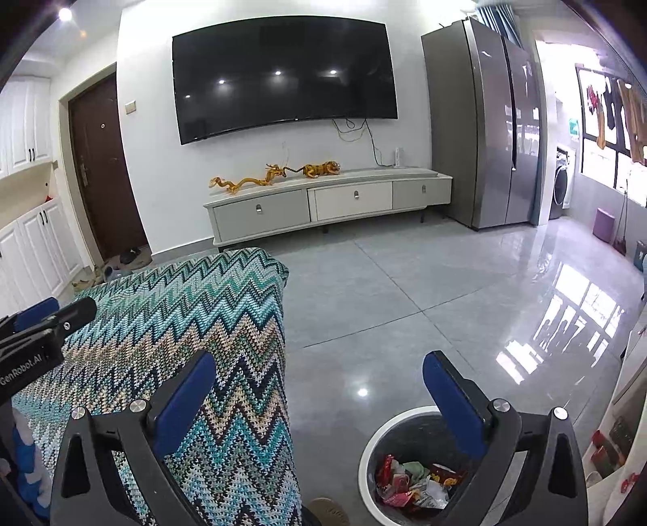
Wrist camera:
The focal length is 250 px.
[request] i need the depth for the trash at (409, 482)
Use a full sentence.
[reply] From where the picture was taken, the trash at (409, 482) is about 0.38 meters away.
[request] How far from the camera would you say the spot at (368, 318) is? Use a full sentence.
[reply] The photo places the spot at (368, 318) at a depth of 1.01 meters.
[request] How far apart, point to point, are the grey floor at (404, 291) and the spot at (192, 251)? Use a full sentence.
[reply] The actual distance between the grey floor at (404, 291) and the spot at (192, 251) is close to 1.52 meters.
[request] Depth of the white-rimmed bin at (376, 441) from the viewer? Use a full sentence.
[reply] The white-rimmed bin at (376, 441) appears at a camera distance of 0.35 meters.
